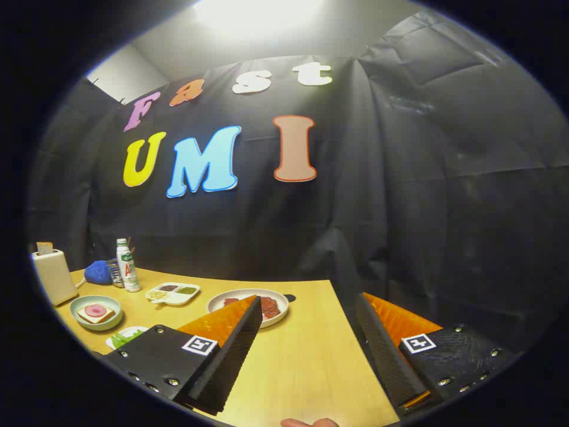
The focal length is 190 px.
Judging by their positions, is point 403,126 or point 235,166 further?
point 235,166

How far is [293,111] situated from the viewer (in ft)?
2.117

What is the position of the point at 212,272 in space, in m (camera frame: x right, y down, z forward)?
(-0.278, 0.248, 0.667)

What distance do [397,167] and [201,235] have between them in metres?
0.762

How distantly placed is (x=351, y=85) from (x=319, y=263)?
0.754 meters

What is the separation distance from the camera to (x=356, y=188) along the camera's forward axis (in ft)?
2.070

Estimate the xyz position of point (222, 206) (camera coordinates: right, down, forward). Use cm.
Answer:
(-22.5, -2.9, 67.8)

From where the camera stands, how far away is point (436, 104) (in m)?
0.404

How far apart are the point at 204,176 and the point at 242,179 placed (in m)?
0.164

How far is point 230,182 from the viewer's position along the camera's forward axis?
2.227 feet

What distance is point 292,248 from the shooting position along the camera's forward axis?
2.131 ft

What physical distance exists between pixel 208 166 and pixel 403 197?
2.405ft

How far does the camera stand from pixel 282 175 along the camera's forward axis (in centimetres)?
65.6

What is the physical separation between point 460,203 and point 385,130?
1.333 ft

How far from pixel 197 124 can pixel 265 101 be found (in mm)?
324

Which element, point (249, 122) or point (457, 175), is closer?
point (457, 175)

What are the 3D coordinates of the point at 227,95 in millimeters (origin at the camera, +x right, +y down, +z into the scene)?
(-285, -624, 711)

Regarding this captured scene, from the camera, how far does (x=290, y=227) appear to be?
0.654m

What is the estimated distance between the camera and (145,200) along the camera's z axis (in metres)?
0.724

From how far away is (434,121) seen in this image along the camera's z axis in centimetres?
44.1
